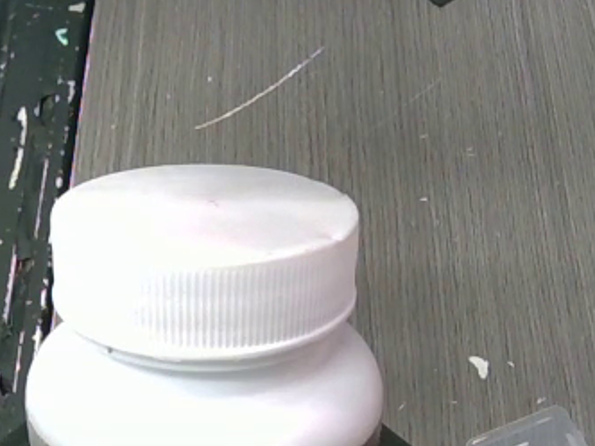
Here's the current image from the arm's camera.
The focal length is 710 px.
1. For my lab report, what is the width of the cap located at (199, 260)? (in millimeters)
roughly 38 millimeters
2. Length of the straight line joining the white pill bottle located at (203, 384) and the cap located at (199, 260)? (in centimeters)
I get 1.6 centimeters.
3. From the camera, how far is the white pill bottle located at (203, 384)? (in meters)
Maybe 0.086 meters.
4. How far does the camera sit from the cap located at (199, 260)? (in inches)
Somewhere near 3.1 inches.
